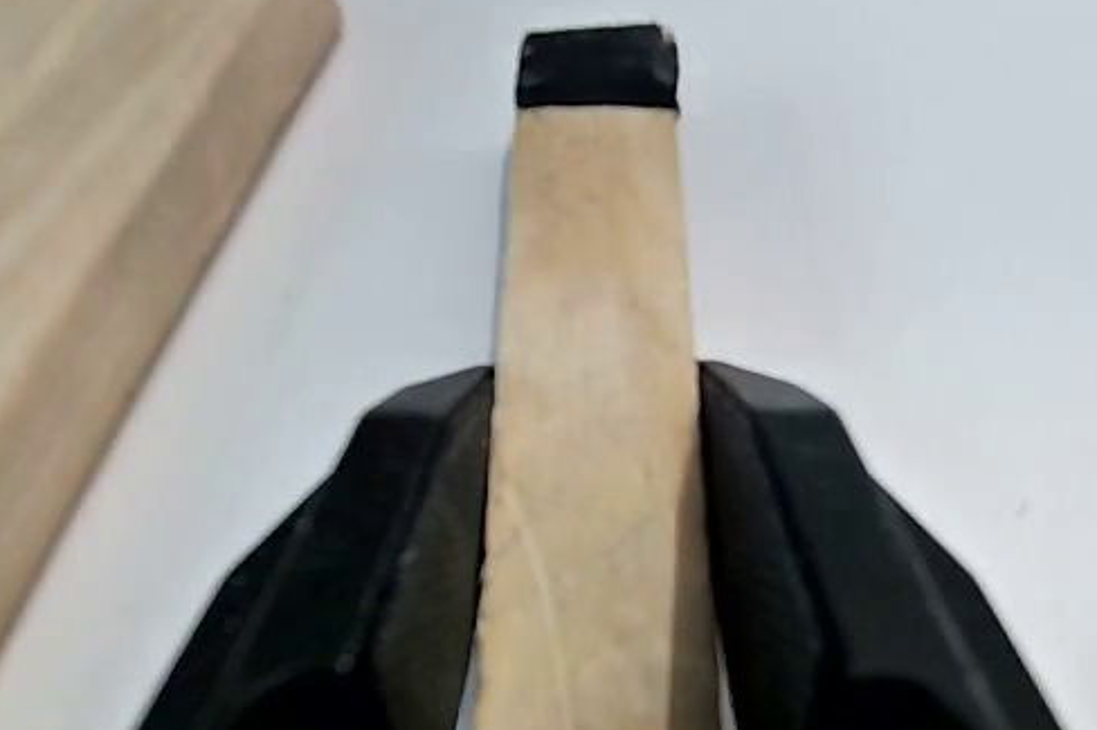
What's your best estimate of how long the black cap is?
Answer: Approx. 1.1 inches
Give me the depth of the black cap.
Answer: Approx. 4.6 inches
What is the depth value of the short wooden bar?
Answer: Approx. 4.0 inches
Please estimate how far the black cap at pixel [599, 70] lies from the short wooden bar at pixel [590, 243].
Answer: Approx. 1.4 inches
